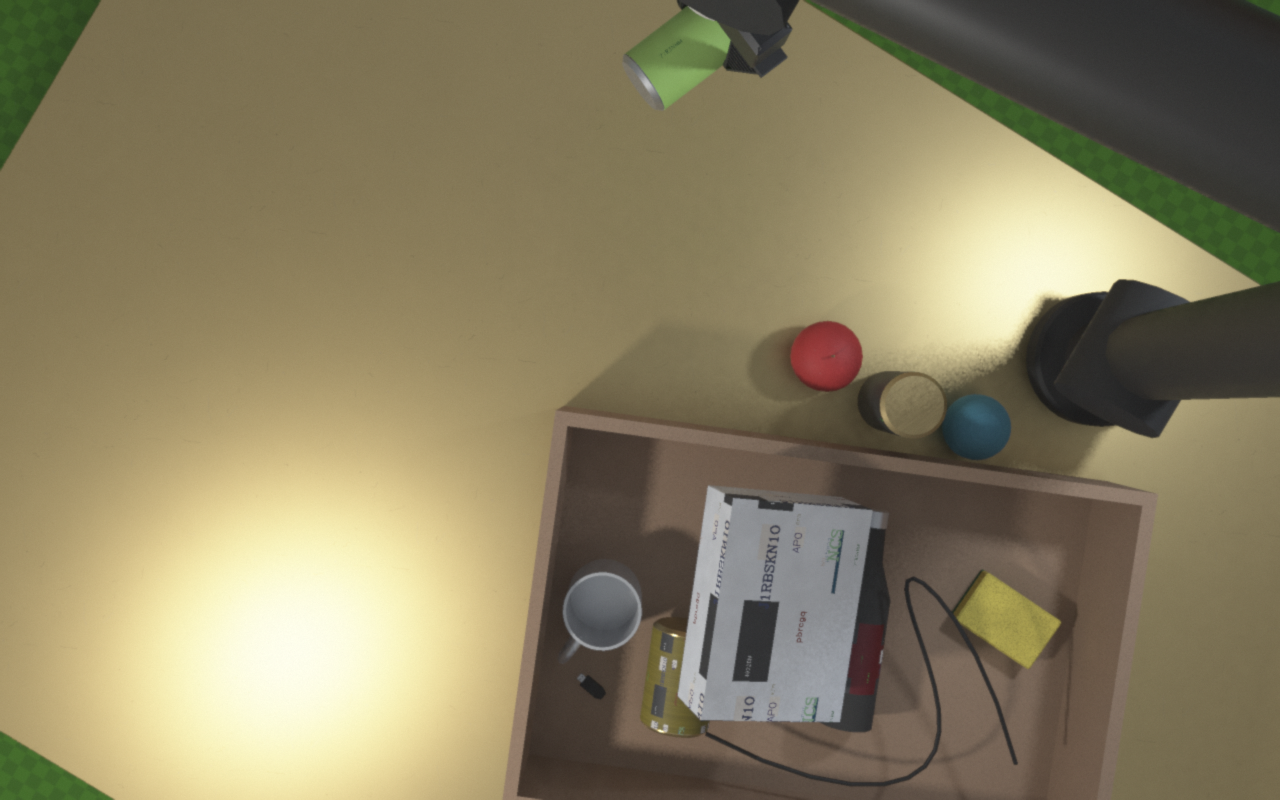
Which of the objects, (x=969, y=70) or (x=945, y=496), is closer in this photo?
(x=969, y=70)

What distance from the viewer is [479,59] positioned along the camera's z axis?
118.8cm

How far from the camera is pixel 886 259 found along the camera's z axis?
3.918 feet

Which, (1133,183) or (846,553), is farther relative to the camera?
(1133,183)

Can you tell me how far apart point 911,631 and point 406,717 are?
0.564 meters

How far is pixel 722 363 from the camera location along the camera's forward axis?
1.198m

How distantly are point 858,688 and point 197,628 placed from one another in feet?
2.362

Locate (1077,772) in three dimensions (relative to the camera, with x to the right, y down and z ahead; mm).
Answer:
(456, 388, 1144)

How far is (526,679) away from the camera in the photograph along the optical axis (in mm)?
1089

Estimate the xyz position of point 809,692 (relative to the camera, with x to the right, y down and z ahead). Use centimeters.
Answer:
(16.3, 28.1, 105.5)

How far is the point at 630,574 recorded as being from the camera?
117.6cm

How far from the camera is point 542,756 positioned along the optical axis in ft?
3.967

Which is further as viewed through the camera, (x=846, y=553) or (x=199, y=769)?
(x=199, y=769)

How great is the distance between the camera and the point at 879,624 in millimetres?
1149

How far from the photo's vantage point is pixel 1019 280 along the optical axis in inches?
47.04

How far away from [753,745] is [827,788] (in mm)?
95

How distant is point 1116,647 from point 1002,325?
1.158 ft
